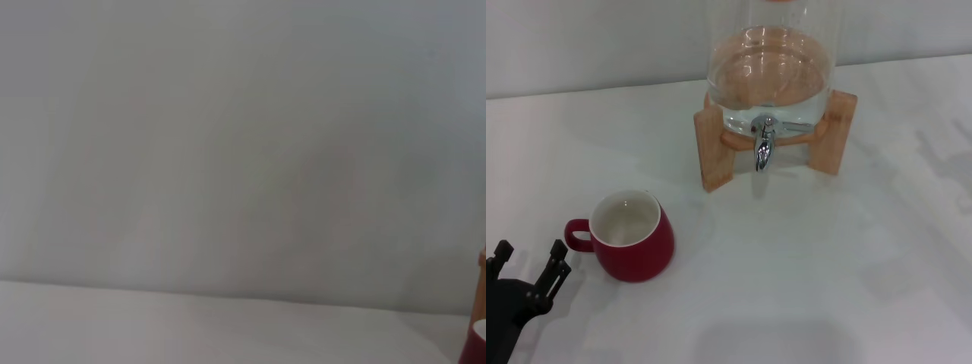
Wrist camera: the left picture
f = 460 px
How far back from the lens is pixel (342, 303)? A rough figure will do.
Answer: ~55 cm.
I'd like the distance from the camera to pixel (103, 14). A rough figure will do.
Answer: ~45 cm.
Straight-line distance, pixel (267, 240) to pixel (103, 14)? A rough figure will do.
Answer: ~29 cm.
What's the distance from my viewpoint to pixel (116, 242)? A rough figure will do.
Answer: ~50 cm.
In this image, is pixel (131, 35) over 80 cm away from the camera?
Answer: No.
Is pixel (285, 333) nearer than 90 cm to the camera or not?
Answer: Yes.
